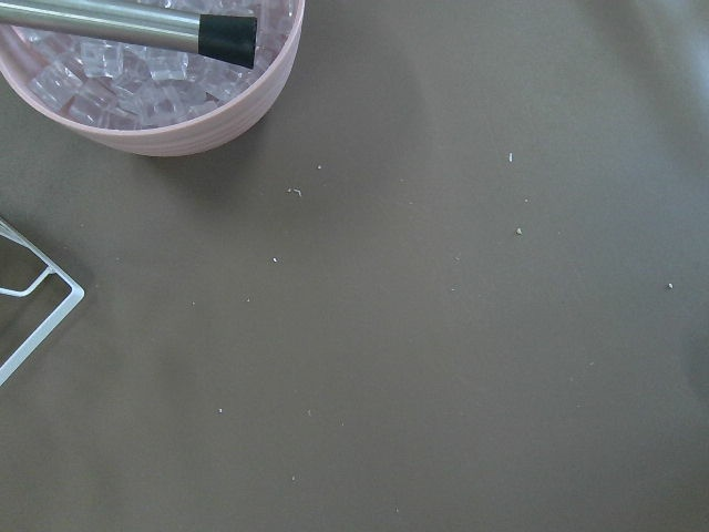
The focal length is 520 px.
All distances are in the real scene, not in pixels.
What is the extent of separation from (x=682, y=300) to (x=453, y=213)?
0.17 metres

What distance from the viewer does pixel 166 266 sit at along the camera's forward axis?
37.4 centimetres

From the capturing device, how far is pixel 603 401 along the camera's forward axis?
352 millimetres

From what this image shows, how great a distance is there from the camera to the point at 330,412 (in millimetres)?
349

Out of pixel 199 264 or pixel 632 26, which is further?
pixel 632 26

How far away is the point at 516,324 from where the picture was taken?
0.36m

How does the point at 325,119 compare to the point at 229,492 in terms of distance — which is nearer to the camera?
the point at 229,492

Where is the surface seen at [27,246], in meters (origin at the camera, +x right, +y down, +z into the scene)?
(-0.234, -0.016, 0.366)

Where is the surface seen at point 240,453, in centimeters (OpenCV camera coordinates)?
(-7.6, 12.3, 34.3)

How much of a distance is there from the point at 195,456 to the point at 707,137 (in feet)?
1.47

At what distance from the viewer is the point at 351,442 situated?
0.34 metres

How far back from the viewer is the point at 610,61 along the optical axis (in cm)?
41.8

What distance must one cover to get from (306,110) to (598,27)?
253 mm

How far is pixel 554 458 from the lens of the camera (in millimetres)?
342

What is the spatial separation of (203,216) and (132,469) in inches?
7.10

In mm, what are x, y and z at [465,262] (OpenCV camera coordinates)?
(81, -5, 376)

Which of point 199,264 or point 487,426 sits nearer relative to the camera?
point 487,426

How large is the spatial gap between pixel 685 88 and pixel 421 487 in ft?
1.22

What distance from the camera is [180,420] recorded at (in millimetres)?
348

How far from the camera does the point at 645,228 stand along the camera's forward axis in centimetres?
38.2

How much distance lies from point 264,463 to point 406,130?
265mm
